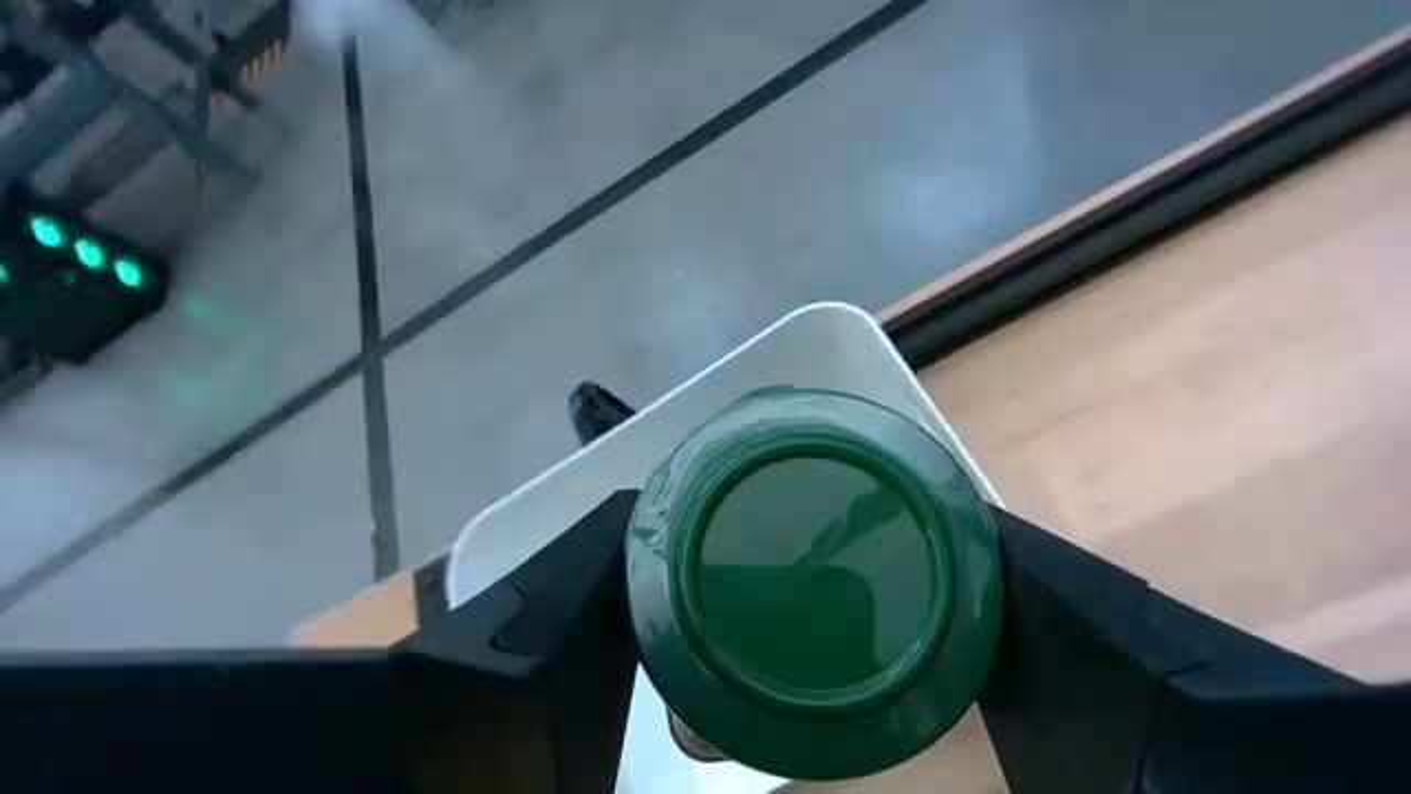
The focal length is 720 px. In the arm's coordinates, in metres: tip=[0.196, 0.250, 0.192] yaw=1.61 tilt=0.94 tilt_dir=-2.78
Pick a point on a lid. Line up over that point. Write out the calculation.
Lid: pixel (664, 664)
Going straight down, the gripper lands at: (777, 528)
Error right in the image ≈ -0.006 m
Error up in the image ≈ -0.024 m
Image right, in the arm's axes = (cos(yaw), sin(yaw)) = (cos(1.61), sin(1.61)) = (-0.039, 0.999)
Image up, in the arm's axes = (-sin(yaw), cos(yaw)) = (-0.999, -0.039)
Move = error right × image right + error up × image up = -0.006 × (-0.039, 0.999) + (-0.024) × (-0.999, -0.039) = (0.024, -0.005) m
New position = tip + move = (0.196, 0.250) + (0.024, -0.005) = (0.220, 0.245) m
Length of the move = √(0.024² + (-0.005)²) = 0.025 m
Lined up before the move (within 0.02 m)? 0.025 ≥ 0.02, so no
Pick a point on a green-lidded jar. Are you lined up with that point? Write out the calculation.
Green-lidded jar: pixel (814, 578)
Going straight down, the gripper lands at: (777, 528)
Error right in the image ≈ 0.011 m
Error up in the image ≈ -0.015 m
Image right, in the arm's axes = (cos(yaw), sin(yaw)) = (cos(1.61), sin(1.61)) = (-0.039, 0.999)
Image up, in the arm's axes = (-sin(yaw), cos(yaw)) = (-0.999, -0.039)
Move = error right × image right + error up × image up = 0.011 × (-0.039, 0.999) + (-0.015) × (-0.999, -0.039) = (0.015, 0.012) m
New position = tip + move = (0.196, 0.250) + (0.015, 0.012) = (0.211, 0.262) m
Length of the move = √(0.015² + 0.012²) = 0.019 m
Lined up (within 0.02 m)? 0.019 < 0.02, so yes
